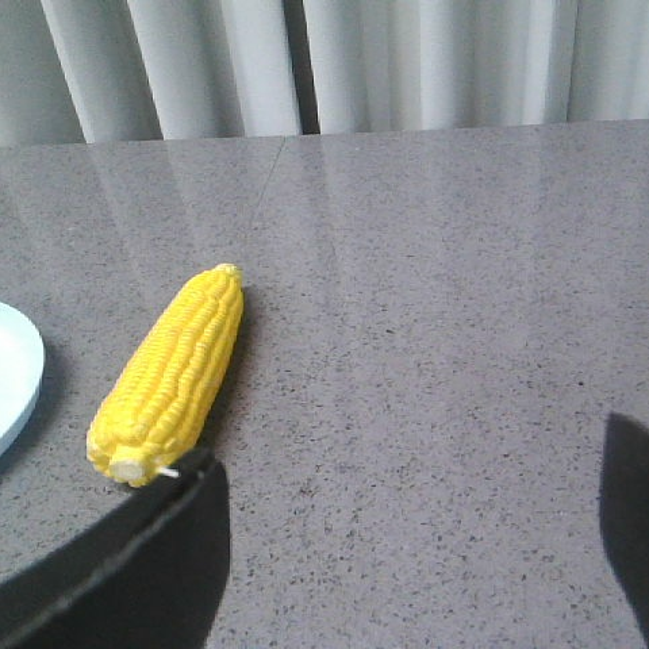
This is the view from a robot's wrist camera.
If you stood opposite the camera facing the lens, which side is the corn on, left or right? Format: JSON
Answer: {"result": "right"}
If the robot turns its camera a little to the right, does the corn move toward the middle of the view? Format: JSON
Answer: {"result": "no"}
